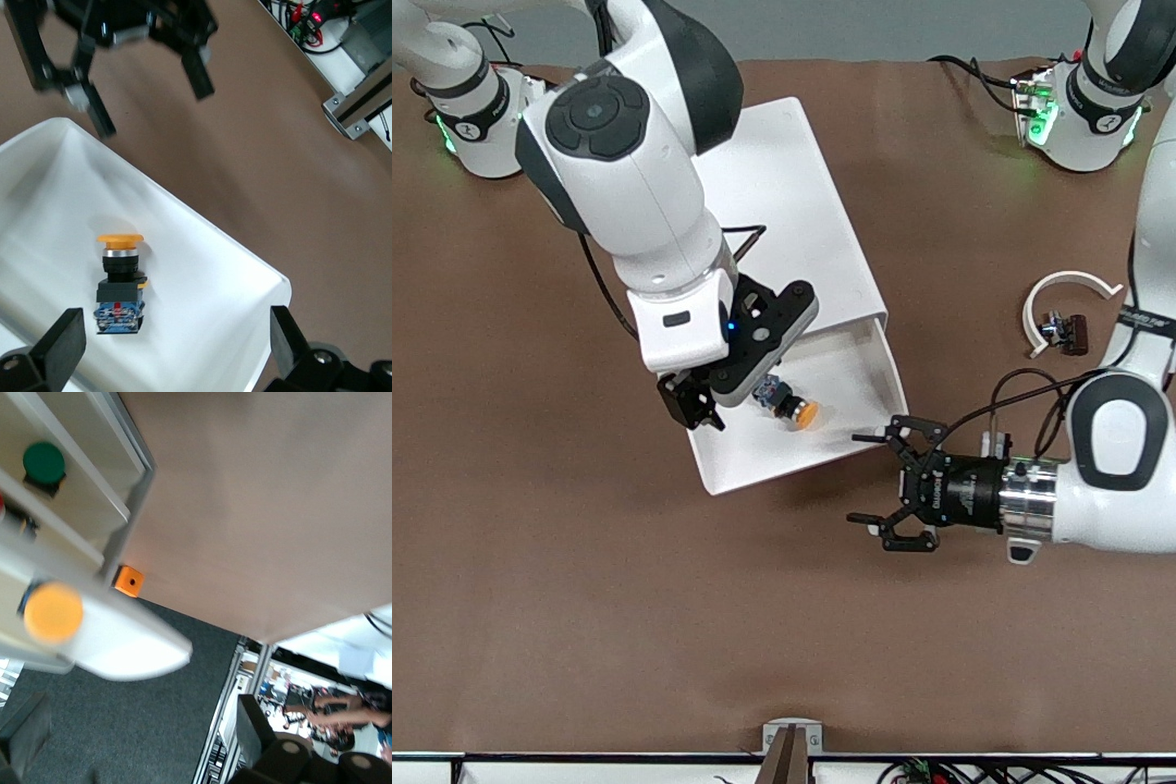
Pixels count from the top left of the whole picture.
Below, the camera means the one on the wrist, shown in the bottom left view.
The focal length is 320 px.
<question>What distance along the pointing axis separates the jaws from the green button located at column 44, row 461? Reply in plain English.</question>
<answer>The green button located at column 44, row 461 lies ahead of the gripper tips, along the gripper axis, by 16.0 centimeters.</answer>
<question>Would the tool's pointing direction hit within 5 centimeters of the drawer located at column 121, row 653? (yes/no)</question>
<answer>yes</answer>
<question>Compute the left/right, up/down and forward/back components of the move to the orange cap located at column 52, row 613, in the hand frame. Reply in plain English.</question>
<answer>The displacement from the fingertips to the orange cap located at column 52, row 613 in the end-effector frame is 6.4 centimeters to the left, 4.3 centimeters up and 5.2 centimeters forward.</answer>
<question>the move, not forward, that aims the claw at the green button located at column 44, row 461? Reply in plain English.</question>
<answer>The end effector points straight at the green button located at column 44, row 461 after shifting 10.6 centimeters to the left and 17.7 centimeters up.</answer>
